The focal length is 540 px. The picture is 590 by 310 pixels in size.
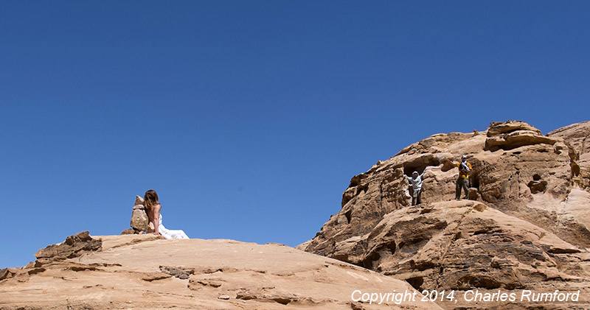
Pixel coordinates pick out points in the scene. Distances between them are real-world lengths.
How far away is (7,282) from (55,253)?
1887mm

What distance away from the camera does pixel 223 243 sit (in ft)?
33.9

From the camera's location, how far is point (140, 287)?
22.3ft

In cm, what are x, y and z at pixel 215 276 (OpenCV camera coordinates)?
(-112, 171, 756)

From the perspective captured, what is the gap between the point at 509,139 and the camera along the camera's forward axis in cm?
2145

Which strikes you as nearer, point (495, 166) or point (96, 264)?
point (96, 264)

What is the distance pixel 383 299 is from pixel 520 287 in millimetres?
3198

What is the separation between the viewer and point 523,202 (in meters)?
18.4

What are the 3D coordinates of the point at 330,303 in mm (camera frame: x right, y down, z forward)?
(474, 2008, 7266)

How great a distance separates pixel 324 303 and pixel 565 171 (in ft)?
47.3

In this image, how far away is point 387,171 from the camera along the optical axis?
86.1 ft

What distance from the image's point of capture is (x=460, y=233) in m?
11.5

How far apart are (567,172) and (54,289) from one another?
56.1ft

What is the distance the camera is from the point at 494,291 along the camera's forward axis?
9.92 m

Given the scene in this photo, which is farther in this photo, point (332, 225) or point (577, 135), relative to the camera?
point (577, 135)

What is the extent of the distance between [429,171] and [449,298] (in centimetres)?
1456

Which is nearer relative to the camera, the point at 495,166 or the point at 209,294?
the point at 209,294

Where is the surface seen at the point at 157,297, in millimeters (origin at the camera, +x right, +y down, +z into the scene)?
(-1645, 1703, 6418)

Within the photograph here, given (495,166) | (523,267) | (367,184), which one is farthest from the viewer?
(367,184)

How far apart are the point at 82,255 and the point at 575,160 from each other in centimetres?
2055

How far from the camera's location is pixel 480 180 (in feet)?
68.9

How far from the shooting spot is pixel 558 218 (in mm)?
16328

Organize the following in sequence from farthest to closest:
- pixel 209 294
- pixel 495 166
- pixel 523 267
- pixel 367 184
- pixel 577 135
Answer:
1. pixel 577 135
2. pixel 367 184
3. pixel 495 166
4. pixel 523 267
5. pixel 209 294
